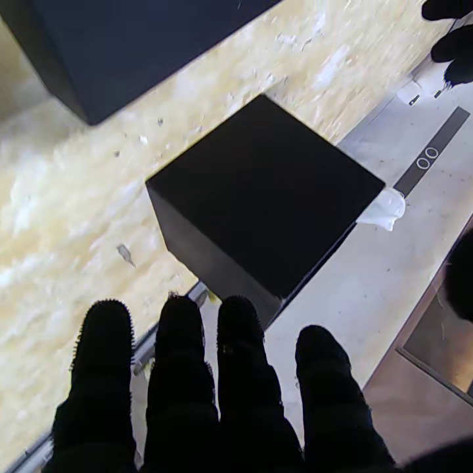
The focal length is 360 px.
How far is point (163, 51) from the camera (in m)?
0.167
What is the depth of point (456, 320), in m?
0.618
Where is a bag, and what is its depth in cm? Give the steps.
Location: (385, 208)
Edge pixels: (374, 225), (398, 191)
Span in pixels = sqrt((398 - 374)**2 + (225 - 191)**2) = 42 px
Physical span ~ 3.7 cm
Distance from the camera = focal length * physical span / span in pixels = 360 * 3.7 / 42 = 31.7 cm
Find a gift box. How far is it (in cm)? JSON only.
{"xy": [261, 196], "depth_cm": 29.0}
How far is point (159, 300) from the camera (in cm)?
50.1
